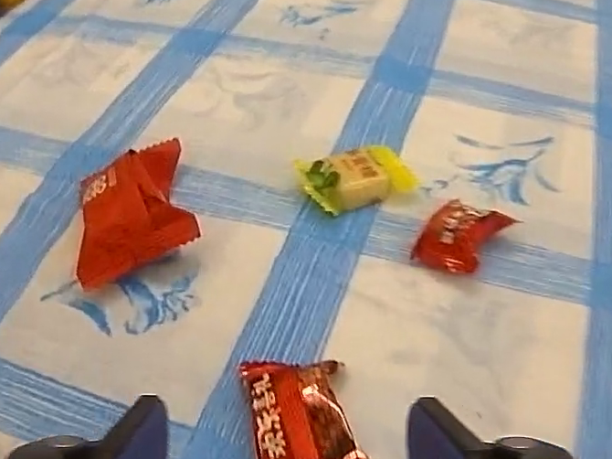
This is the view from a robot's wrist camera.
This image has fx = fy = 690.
Prompt: After the wrist spins the camera half a turn around its viewing axis, where would the red foil candy near (x=302, y=428) be relative to the small red candy near (x=459, y=235): right or left?
Response: right

Prompt: If the arm swaps the places of the large red packet near (x=129, y=218) and the small red candy near (x=459, y=235), which way does the large red packet near (x=129, y=218) travel in the image, right or left?
Response: right

Prompt: If a pointer moved straight across the picture from left to right, would it pass the large red packet near (x=129, y=218) before the red foil candy near (x=302, y=428)?
Response: yes

Prompt: Tearing strips off a print of this image starting at its bottom, which of the large red packet near (x=129, y=218) or the red foil candy near (x=302, y=428) is torn away first?
Response: the red foil candy

